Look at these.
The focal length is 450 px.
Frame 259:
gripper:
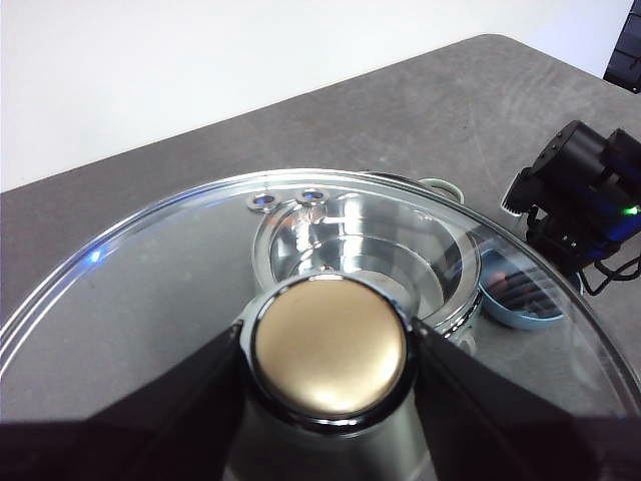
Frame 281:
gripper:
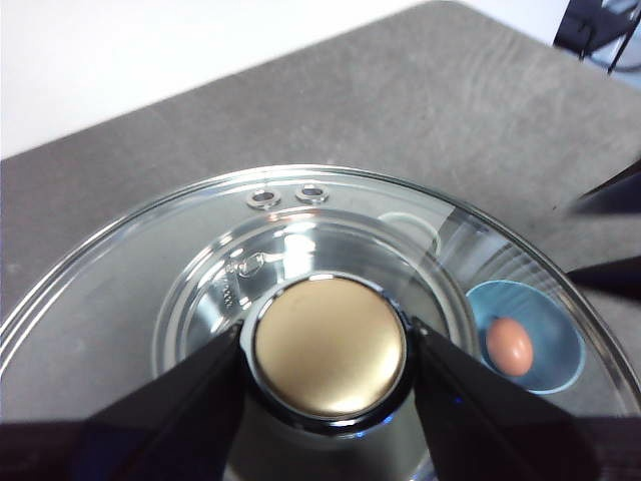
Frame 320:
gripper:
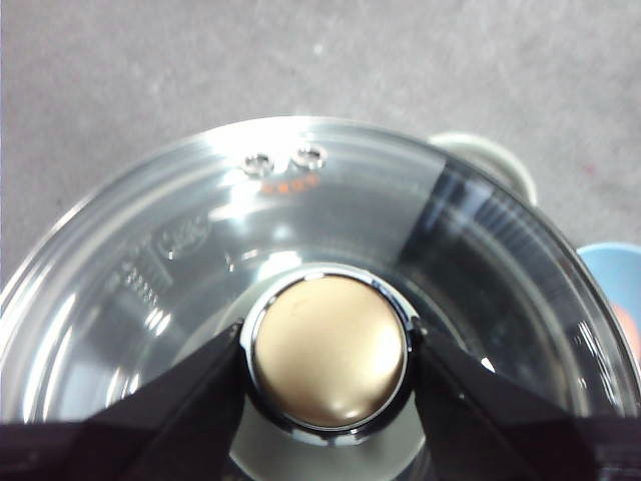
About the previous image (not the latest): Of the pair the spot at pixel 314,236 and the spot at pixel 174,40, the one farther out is the spot at pixel 174,40.
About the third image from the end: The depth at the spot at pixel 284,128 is 87.3 cm.
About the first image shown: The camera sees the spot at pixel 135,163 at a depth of 81.2 cm.
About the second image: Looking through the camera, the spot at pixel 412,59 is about 82.5 cm away.
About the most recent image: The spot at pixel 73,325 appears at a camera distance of 18.4 cm.
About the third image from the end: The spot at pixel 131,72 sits 75.2 cm from the camera.
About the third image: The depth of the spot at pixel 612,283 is 31.2 cm.
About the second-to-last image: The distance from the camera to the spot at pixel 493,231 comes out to 19.8 cm.
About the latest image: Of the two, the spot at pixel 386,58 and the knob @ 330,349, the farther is the spot at pixel 386,58.
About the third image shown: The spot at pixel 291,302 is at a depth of 10.7 cm.
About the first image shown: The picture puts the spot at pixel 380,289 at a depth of 11.5 cm.
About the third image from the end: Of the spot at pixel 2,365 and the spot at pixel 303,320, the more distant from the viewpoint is the spot at pixel 2,365.
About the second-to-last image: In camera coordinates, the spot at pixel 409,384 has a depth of 10.2 cm.
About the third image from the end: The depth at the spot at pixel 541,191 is 46.7 cm.
